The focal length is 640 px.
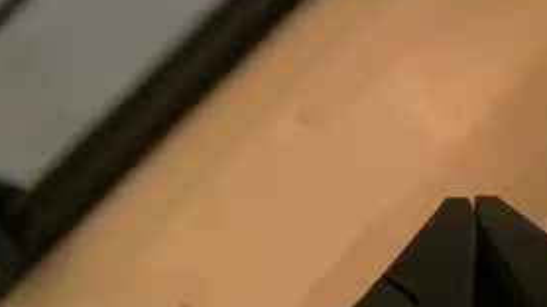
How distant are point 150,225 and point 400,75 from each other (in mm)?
123

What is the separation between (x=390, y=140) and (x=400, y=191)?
2.2 cm

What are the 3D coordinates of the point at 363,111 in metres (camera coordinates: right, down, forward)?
(0.037, -0.017, 0.261)

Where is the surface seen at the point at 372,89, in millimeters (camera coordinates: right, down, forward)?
(42, -27, 262)

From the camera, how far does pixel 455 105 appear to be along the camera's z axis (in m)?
0.245

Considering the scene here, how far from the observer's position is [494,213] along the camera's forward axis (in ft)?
0.307

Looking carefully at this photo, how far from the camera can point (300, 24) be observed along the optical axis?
0.288m

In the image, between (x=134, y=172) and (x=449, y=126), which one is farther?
(x=134, y=172)

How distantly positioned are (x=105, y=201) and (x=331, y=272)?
0.111 meters

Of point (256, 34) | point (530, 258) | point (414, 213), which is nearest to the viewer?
point (530, 258)

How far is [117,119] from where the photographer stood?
0.985ft

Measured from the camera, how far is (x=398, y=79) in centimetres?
25.9

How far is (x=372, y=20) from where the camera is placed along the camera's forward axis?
272 mm

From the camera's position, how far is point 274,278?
0.836ft

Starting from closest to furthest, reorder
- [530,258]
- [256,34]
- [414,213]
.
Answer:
[530,258] → [414,213] → [256,34]

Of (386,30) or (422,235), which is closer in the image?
(422,235)

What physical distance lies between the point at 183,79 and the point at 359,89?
3.15 inches

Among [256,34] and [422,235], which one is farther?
[256,34]

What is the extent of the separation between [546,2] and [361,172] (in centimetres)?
10.2

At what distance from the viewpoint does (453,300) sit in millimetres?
67

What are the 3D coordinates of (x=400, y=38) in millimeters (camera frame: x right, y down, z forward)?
(54, -49, 264)

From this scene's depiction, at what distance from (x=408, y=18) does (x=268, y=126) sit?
0.076 m

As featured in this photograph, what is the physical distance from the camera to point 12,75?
1501 millimetres
